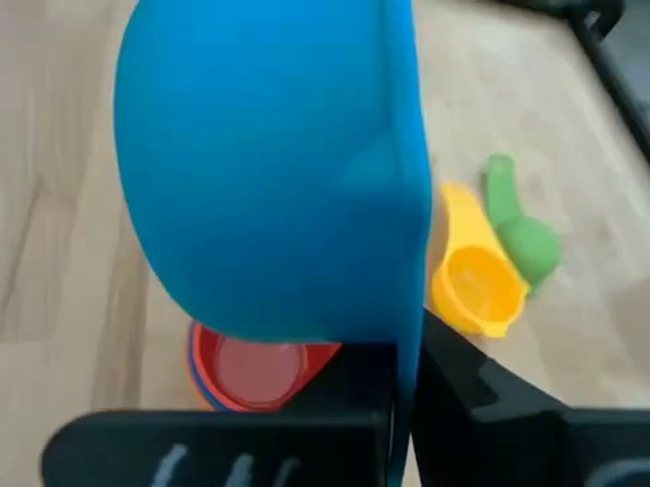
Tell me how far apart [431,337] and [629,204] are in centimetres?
48.7

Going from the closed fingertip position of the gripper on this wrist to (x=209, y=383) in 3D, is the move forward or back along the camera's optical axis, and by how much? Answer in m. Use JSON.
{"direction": "forward", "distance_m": 0.096}

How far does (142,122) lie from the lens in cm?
7.4

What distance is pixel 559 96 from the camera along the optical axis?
0.52 m

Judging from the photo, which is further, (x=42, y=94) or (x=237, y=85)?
(x=42, y=94)

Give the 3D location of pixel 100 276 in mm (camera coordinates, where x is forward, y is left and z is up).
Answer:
(272, 136, -20)

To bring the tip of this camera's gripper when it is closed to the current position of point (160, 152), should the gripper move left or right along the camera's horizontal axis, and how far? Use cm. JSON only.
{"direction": "left", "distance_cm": 4.3}

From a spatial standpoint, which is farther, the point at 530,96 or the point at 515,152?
the point at 530,96

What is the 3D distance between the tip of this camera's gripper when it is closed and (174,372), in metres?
0.19

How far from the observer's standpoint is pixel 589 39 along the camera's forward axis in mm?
601

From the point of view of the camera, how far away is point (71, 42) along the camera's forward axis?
0.36 metres

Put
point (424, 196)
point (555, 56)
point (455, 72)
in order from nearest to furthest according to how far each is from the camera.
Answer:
1. point (424, 196)
2. point (455, 72)
3. point (555, 56)

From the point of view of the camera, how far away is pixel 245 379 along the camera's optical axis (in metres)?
0.25

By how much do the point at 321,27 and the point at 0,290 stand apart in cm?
26.8

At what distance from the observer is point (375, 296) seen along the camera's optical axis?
0.07 meters

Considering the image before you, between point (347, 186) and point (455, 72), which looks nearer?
point (347, 186)

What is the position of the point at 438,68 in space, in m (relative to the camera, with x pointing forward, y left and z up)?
(0.480, -0.126, 0.194)

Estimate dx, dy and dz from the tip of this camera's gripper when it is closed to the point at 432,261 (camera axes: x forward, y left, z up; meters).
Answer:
(0.239, -0.070, 0.005)

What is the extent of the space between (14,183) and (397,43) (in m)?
0.31

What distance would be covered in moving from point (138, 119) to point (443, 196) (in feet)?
1.02

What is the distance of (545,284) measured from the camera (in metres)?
0.36

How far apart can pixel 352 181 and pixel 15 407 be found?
24.6 centimetres

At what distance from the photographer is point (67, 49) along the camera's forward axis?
353 mm

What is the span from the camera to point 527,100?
19.61 inches

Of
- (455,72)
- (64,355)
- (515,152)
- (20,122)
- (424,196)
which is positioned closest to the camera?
(424,196)

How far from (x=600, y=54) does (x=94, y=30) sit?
24.29 inches

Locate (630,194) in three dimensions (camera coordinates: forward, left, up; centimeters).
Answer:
(46.5, -33.8, 5.5)
